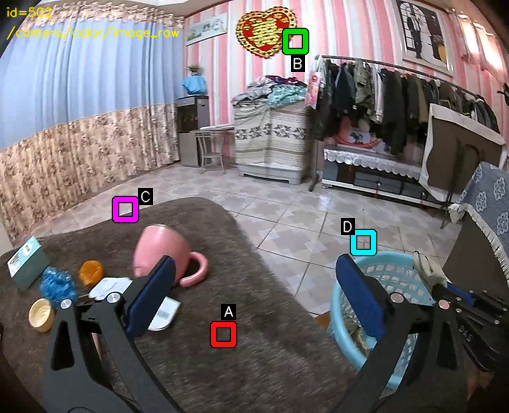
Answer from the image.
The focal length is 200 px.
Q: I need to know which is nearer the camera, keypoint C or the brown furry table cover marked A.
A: The closer one is the brown furry table cover marked A.
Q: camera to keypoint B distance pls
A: The depth is 1.70 m.
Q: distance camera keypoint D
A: 1.09 m from the camera.
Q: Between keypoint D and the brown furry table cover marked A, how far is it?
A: About 1.17 m.
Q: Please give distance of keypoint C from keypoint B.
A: I get 2.58 m.
